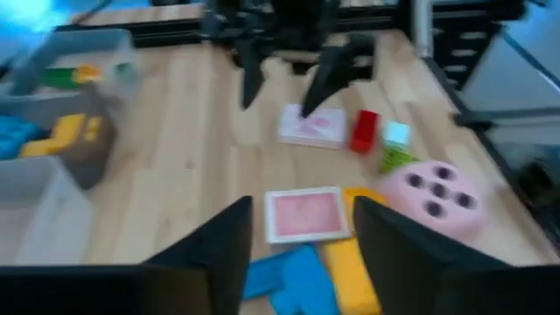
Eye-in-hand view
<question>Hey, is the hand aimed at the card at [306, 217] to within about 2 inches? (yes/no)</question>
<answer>no</answer>
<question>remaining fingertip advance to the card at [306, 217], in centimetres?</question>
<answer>18.7 centimetres</answer>
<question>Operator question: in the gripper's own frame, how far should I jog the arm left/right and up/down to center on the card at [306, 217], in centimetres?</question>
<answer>1.8 centimetres right; 11.7 centimetres down</answer>
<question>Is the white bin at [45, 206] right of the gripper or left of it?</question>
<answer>left</answer>
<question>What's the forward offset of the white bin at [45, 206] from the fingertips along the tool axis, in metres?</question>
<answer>0.146 metres</answer>
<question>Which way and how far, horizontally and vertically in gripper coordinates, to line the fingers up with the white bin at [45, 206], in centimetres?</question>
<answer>24.3 centimetres left; 8.1 centimetres down</answer>
